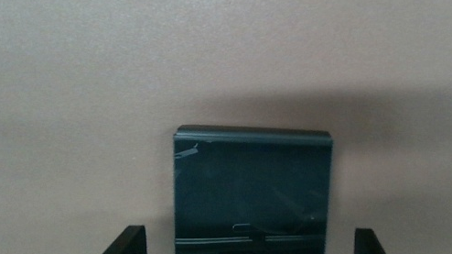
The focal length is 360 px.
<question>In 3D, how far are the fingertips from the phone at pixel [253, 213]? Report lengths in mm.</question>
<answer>The fingertips are 11 millimetres from the phone at pixel [253, 213].</answer>
